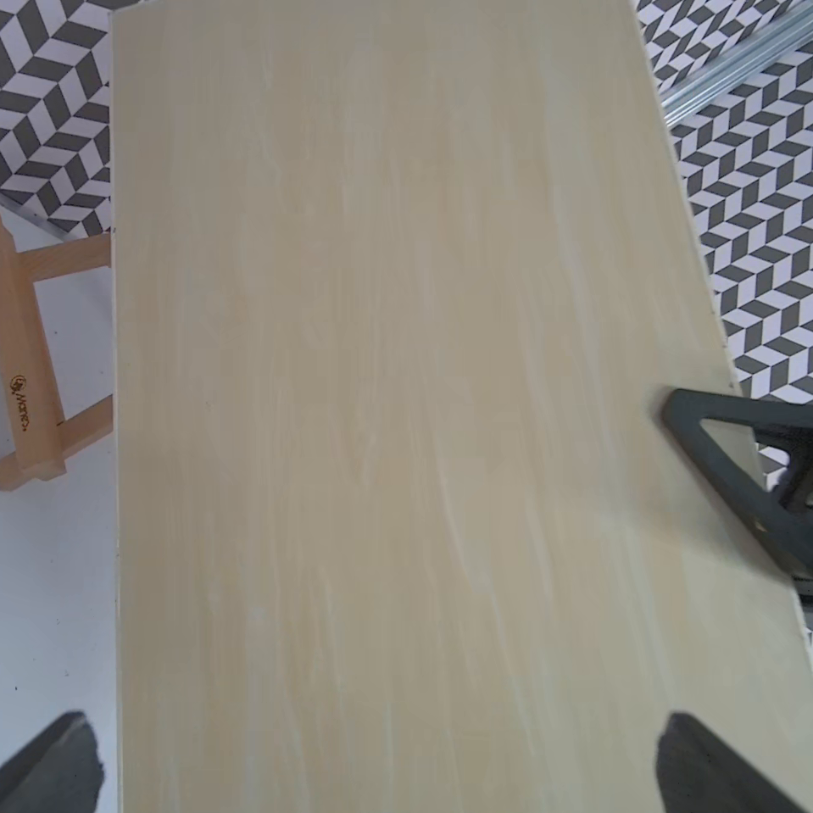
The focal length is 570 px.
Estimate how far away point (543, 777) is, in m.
0.226
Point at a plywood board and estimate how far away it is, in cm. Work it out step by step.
Location: (439, 576)
Edges: (119, 506), (722, 343)
Size in pixels = √((722 - 119)² + (506 - 343)²) = 625 px
Actual size ≈ 29.0 cm
Distance from the camera = focal length × actual size / size in pixels = 570 × 29.0 / 625 = 26.4 cm
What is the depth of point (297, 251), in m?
0.299
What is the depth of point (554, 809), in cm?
22.2
